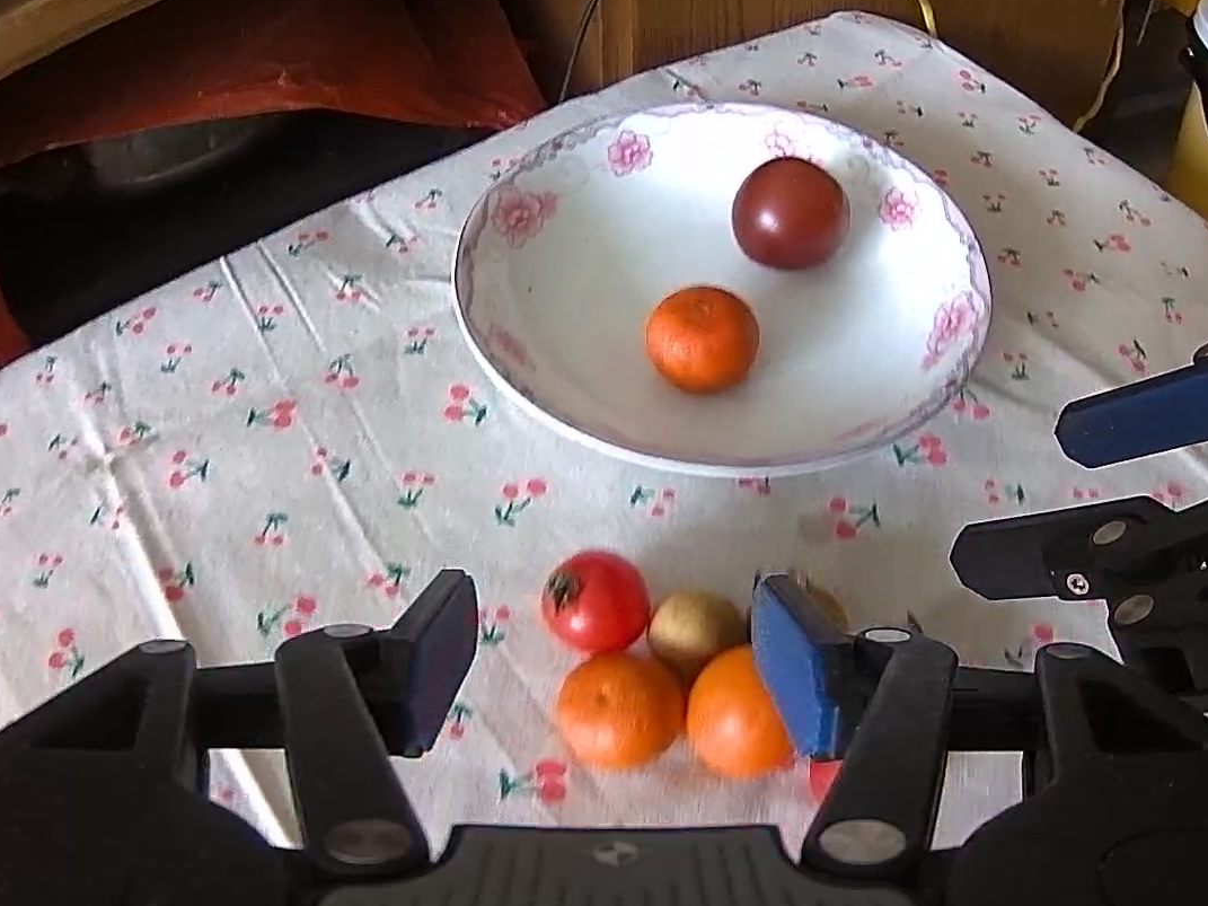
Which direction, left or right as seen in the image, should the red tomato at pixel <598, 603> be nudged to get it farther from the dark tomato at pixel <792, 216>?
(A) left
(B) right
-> (A) left
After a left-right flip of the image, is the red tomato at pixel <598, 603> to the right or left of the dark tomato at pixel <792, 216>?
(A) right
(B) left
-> (A) right
